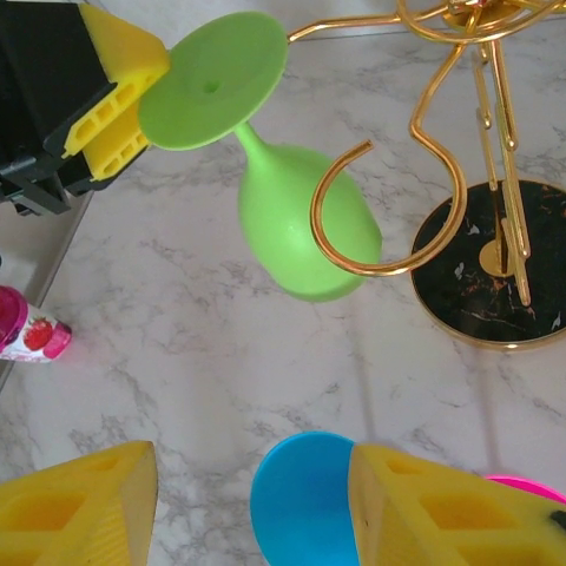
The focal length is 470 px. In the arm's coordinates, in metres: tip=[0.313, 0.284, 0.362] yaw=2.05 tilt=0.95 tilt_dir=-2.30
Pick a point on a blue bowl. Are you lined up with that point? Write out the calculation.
Blue bowl: at (301, 519)
Going straight down, the gripper lands at: (444, 495)
Gap right in the picture ≈ -0.061 m
Gap up in the picture ≈ -0.014 m
Picture right, in the arm's axes = (cos(yaw), sin(yaw)) = (cos(2.05), sin(2.05)) = (-0.461, 0.887)
Picture up, in the arm's axes = (-sin(yaw), cos(yaw)) = (-0.887, -0.461)
Move = gap right × picture right + gap up × picture up = -0.061 × (-0.461, 0.887) + (-0.014) × (-0.887, -0.461) = (0.041, -0.048) m
Goal = tip + move = (0.313, 0.284) + (0.041, -0.048) = (0.354, 0.236) m
Length of the move = √(0.041² + (-0.048)²) = 0.063 m
Lined up (within 0.02 m)? 0.063 ≥ 0.02, so no
